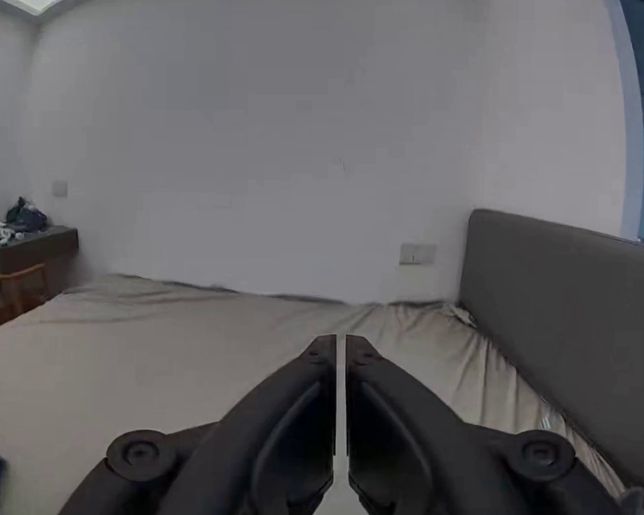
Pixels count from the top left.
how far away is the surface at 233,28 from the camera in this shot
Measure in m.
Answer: Close to 1.05 m.
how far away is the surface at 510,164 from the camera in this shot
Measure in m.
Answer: Close to 0.94 m.
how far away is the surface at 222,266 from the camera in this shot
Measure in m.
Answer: Close to 1.37 m.
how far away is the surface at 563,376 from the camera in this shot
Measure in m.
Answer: Close to 0.55 m.
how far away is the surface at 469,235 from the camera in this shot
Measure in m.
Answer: Close to 1.23 m.
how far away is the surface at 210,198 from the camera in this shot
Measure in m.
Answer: Close to 1.28 m.
